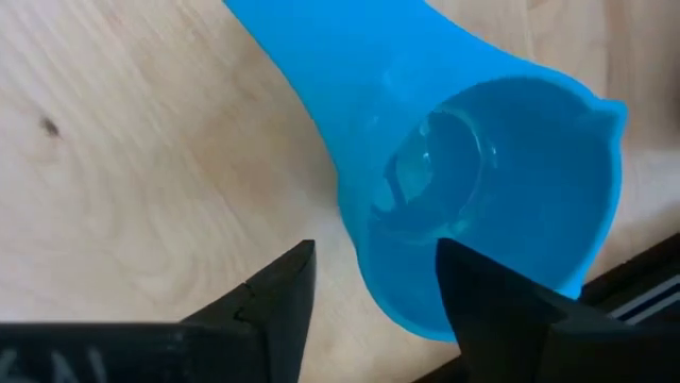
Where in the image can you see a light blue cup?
[499,160]

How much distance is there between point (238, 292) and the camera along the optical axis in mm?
70

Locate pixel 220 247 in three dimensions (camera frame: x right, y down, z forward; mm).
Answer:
(-49, 22, 138)

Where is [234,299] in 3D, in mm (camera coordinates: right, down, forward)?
(-21, 21, 67)

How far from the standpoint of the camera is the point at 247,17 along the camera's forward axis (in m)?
0.113

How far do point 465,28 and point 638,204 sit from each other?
145mm

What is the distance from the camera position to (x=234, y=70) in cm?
11.8

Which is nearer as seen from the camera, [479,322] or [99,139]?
[479,322]

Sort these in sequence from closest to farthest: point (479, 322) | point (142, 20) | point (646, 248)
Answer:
point (479, 322) → point (142, 20) → point (646, 248)

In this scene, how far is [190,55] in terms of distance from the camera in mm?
113

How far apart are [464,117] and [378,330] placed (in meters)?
0.110

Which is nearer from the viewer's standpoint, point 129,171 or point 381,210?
point 129,171

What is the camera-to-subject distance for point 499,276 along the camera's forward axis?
7.7cm

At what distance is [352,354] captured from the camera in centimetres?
17.5

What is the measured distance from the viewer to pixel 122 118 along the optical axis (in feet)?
0.375

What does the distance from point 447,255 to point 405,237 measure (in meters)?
0.052

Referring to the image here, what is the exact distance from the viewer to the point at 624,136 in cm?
16.8

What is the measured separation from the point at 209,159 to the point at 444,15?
10.2 cm
